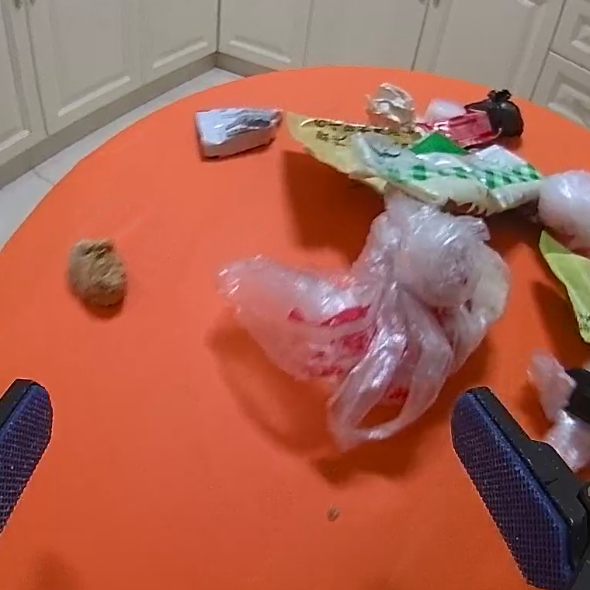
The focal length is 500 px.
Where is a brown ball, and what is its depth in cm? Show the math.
Location: (98, 272)
Edges: (97, 240), (97, 305)
Span in pixels = 305 − 240 = 65 px
Physical span ≈ 3.8 cm
Distance from the camera = focal length × physical span / span in pixels = 500 × 3.8 / 65 = 29.2 cm
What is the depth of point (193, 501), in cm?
20.6
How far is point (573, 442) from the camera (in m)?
0.172
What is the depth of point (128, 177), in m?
0.366
